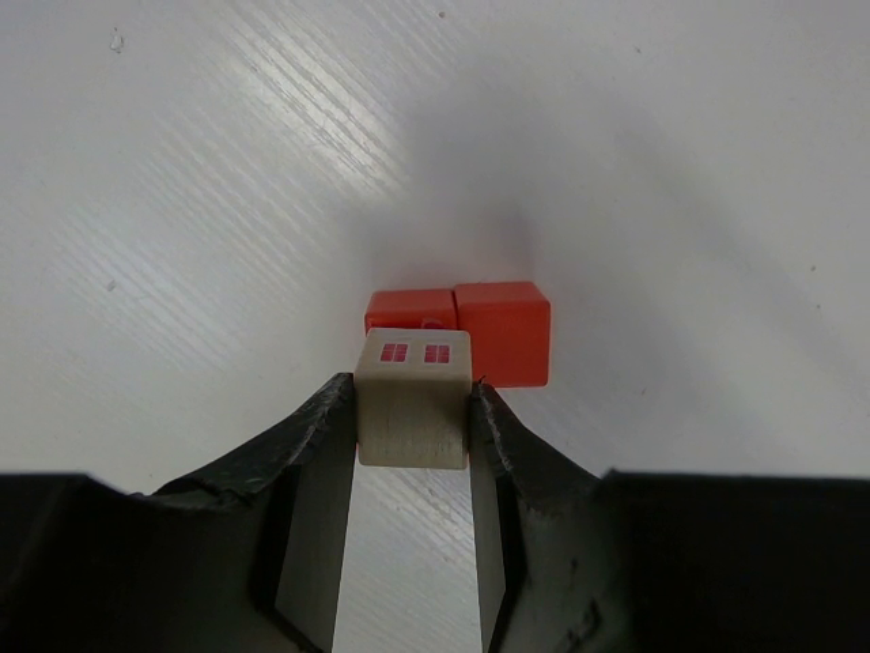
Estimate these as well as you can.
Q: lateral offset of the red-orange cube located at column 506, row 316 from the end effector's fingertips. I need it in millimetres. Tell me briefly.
About 29 millimeters to the right.
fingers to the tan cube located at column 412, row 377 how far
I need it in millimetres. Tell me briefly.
The tan cube located at column 412, row 377 is 15 millimeters away.
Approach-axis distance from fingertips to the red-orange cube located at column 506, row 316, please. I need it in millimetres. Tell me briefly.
31 millimeters or so.
